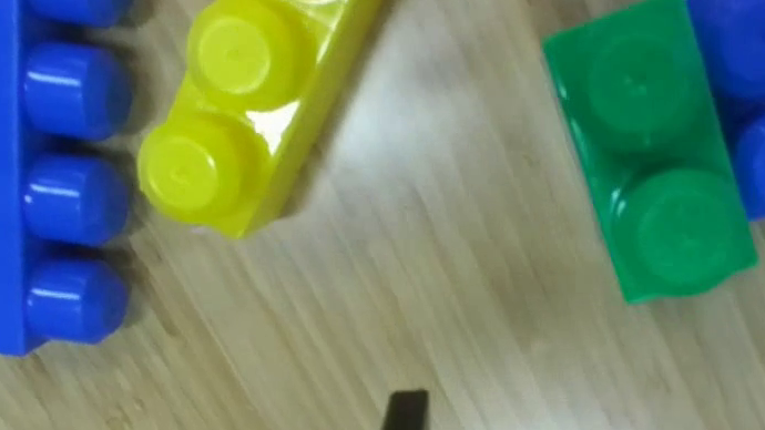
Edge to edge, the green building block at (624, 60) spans 1.2 in.
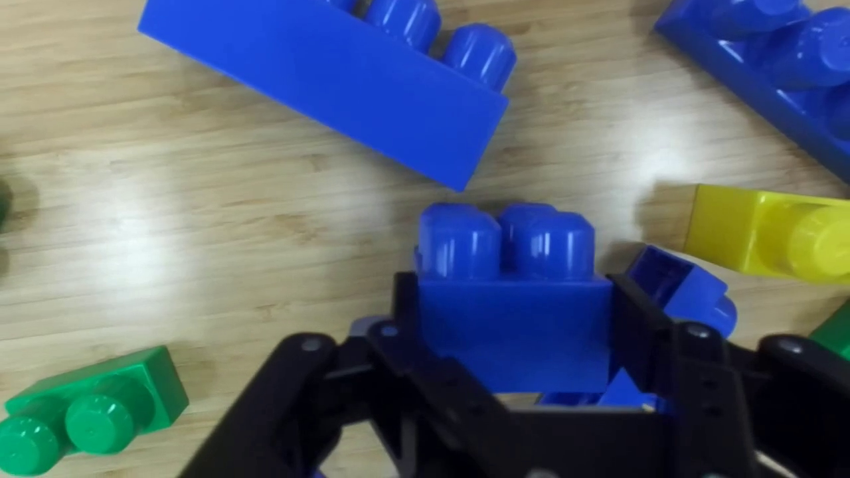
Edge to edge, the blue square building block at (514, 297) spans 2.3 in.
